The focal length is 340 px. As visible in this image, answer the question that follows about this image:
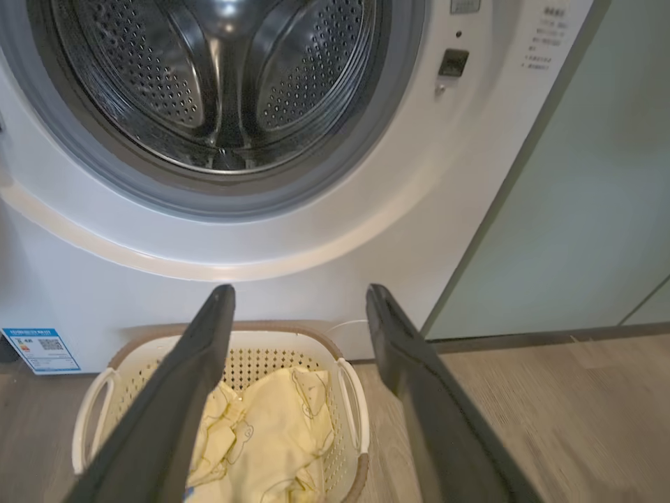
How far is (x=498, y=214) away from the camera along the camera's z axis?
16.49 inches

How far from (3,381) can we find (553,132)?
83.4 cm

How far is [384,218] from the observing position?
1.300 ft

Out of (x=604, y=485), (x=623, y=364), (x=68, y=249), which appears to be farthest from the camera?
(x=623, y=364)

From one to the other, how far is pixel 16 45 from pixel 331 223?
1.044 ft

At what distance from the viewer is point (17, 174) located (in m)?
0.284

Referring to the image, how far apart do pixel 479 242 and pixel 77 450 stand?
496mm

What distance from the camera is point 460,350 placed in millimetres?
694

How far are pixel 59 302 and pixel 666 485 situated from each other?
921mm

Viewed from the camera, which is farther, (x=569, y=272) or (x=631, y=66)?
(x=569, y=272)

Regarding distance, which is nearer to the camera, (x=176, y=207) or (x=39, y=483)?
(x=176, y=207)

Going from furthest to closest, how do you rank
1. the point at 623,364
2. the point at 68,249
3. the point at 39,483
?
the point at 623,364
the point at 39,483
the point at 68,249

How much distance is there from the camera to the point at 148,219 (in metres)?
0.346

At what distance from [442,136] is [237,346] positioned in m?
0.374

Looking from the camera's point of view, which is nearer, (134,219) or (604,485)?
(134,219)

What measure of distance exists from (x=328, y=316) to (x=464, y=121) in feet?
0.987

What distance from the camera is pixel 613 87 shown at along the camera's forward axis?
33.4 cm

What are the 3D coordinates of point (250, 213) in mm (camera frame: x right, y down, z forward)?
(-94, -42, 372)

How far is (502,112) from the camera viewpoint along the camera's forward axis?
0.326 metres

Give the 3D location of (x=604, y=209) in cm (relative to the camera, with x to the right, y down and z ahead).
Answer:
(34.0, -5.4, 45.5)

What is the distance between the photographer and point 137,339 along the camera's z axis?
0.417 metres

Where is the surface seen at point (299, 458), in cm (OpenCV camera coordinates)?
(-4.2, 24.6, 40.7)

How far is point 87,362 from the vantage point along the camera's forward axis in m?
0.473
